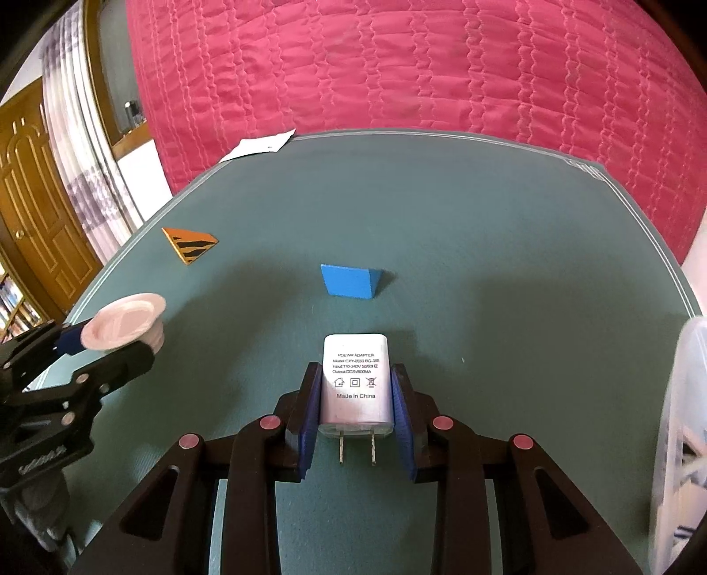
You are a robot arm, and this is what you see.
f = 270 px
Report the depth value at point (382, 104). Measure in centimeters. 43.0
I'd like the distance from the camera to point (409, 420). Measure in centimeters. 8.0
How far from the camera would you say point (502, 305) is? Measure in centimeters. 15.5
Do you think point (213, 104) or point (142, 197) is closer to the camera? point (213, 104)
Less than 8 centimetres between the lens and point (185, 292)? No.
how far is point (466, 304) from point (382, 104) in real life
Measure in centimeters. 46.9
